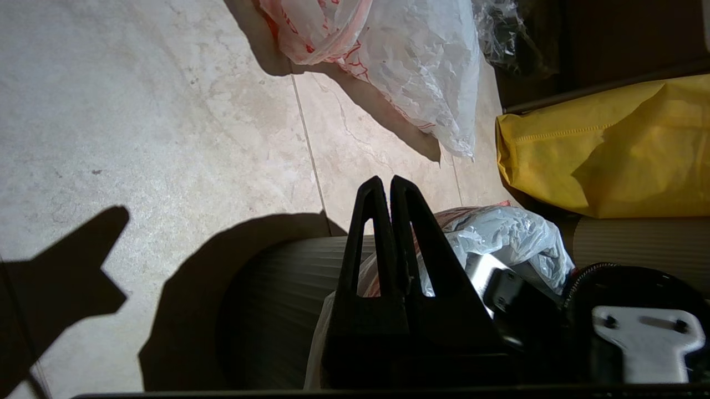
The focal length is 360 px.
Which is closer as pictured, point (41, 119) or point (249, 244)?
point (41, 119)

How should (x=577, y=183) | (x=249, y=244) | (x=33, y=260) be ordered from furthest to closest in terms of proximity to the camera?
(x=577, y=183) > (x=249, y=244) > (x=33, y=260)

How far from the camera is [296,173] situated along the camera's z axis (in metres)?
0.436

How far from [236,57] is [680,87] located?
60.5cm

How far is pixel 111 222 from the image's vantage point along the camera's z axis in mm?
315

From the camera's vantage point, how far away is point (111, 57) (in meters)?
0.311

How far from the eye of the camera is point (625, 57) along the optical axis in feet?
2.258

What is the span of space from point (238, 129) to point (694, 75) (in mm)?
664

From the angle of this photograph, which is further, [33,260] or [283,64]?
[283,64]

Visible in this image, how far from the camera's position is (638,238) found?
0.592 m

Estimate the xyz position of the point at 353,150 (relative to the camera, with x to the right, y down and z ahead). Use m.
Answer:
(-0.001, -0.075, 0.492)

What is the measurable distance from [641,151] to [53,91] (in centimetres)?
75.4

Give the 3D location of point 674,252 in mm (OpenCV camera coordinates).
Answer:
(500, 74, 550)

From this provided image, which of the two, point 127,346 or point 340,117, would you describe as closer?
point 127,346

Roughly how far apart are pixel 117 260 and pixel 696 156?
2.461 feet

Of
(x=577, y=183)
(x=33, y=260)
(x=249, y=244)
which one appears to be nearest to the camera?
(x=33, y=260)

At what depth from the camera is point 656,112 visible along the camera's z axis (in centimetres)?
53.1

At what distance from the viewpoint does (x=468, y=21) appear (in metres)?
0.396

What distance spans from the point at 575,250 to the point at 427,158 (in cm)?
35.4

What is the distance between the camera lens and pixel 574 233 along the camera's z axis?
67.4 centimetres

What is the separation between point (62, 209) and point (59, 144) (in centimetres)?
5.3

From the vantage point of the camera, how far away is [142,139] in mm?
329

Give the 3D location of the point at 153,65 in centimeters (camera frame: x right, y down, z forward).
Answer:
(-18.6, -13.1, 33.3)
